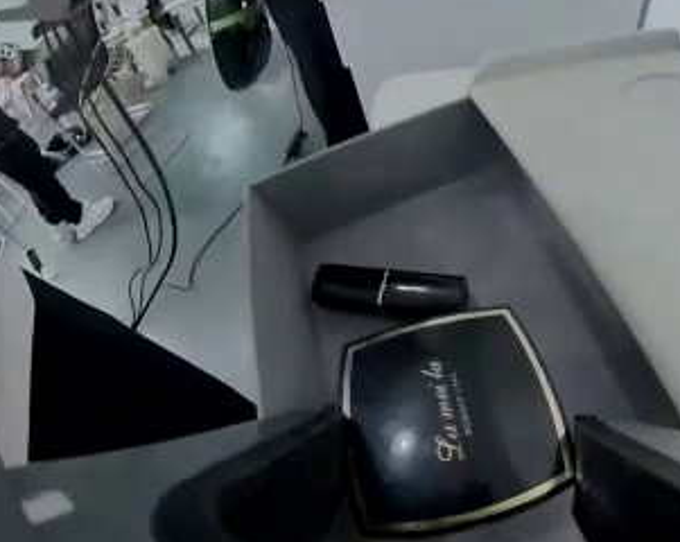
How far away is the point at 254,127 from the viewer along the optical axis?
180.9 cm

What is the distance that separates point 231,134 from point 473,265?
1957 millimetres

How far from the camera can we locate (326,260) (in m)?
0.200

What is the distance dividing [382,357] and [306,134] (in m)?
1.628

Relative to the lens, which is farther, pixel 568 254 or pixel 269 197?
pixel 269 197

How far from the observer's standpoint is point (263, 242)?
0.540ft

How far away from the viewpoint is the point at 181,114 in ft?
7.323

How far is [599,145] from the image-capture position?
0.326ft

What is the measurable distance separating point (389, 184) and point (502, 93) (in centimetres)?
7.6

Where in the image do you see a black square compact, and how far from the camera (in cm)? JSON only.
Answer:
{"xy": [443, 414], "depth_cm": 9.3}

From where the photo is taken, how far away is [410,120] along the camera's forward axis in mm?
151

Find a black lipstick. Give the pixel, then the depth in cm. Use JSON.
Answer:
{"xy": [391, 287], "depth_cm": 15.4}

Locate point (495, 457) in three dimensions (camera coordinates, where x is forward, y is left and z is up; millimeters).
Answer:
(83, -40, -54)

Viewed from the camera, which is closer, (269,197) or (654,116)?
(654,116)

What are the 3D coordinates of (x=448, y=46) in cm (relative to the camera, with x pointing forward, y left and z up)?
(57.2, -18.8, 44.7)

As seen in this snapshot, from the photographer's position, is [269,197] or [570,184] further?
[269,197]

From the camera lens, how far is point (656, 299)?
0.069 metres

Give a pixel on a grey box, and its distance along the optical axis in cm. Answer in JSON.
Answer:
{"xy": [410, 193], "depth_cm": 19.0}

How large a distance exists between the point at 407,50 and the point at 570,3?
33.1cm

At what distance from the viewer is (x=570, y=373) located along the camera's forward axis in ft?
0.402
